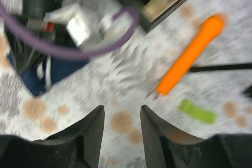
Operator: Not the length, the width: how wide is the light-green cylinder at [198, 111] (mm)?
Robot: 29 millimeters, roughly.
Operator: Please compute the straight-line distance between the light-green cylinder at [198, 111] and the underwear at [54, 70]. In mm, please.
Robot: It's about 319 millimeters.
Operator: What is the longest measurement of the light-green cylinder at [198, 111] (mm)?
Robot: It's about 81 millimeters long.
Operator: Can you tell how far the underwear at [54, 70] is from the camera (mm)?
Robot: I'd say 311 millimeters.
